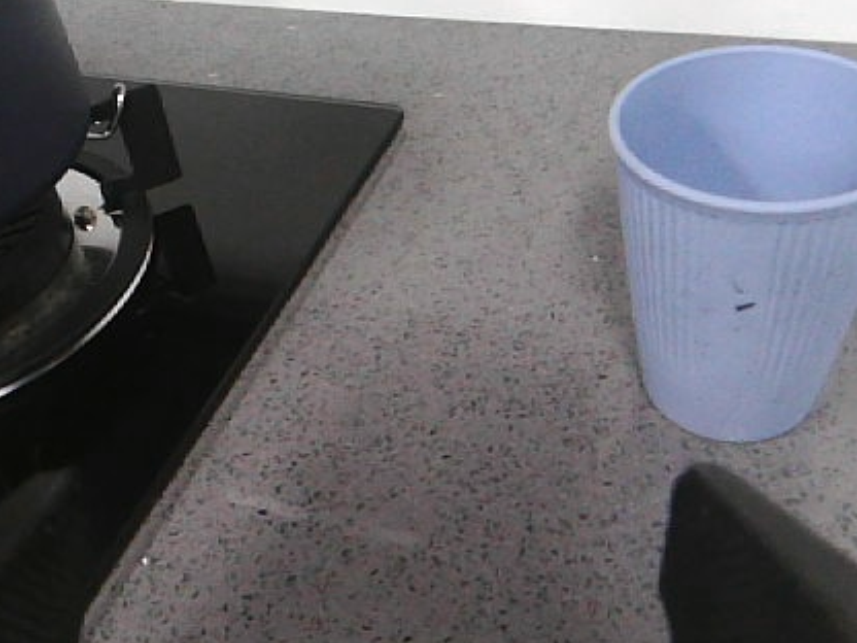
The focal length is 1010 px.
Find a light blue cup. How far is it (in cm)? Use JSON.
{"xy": [767, 155], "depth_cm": 31.2}
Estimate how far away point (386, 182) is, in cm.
47.4
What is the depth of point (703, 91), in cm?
31.4
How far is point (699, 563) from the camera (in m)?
0.105
